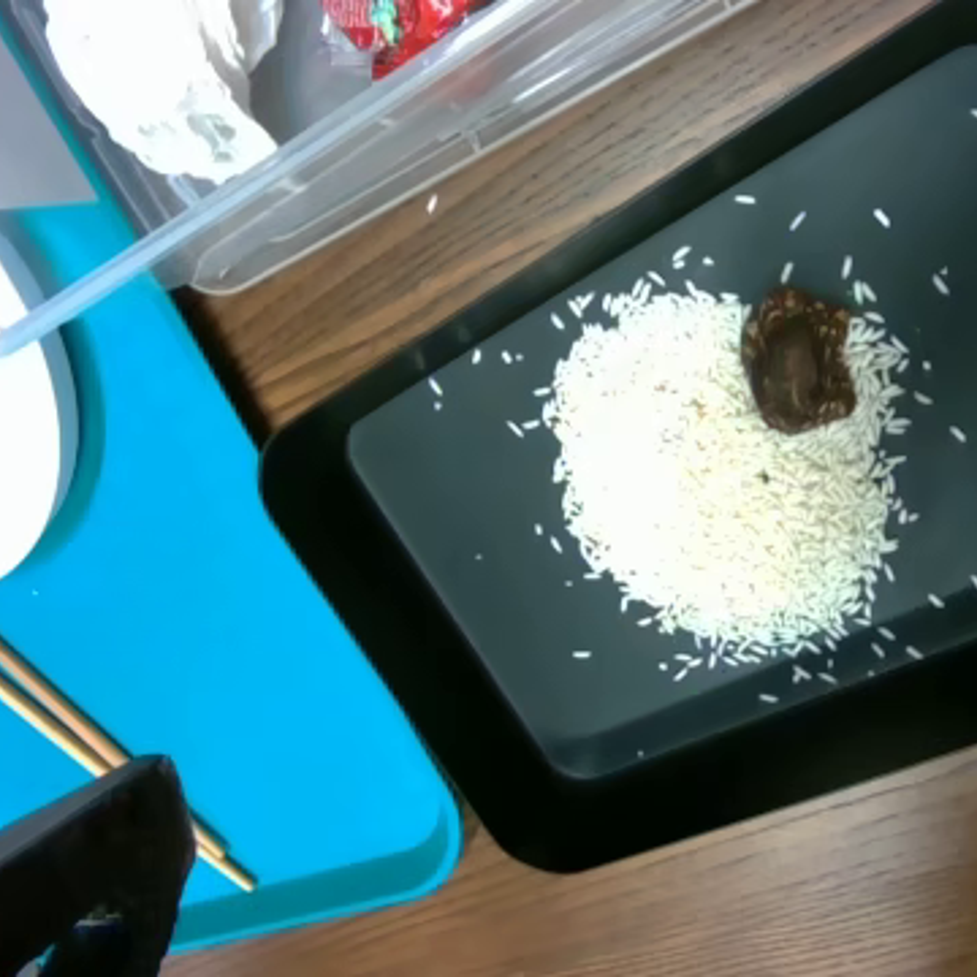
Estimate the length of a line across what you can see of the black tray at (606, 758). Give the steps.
True size ≈ 19.4 cm
Edges: (651, 190), (906, 762)
Size in pixels = sqrt((906 - 651)^2 + (762 - 190)^2) = 626 px
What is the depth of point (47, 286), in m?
0.32
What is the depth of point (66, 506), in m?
0.37
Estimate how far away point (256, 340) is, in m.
0.32
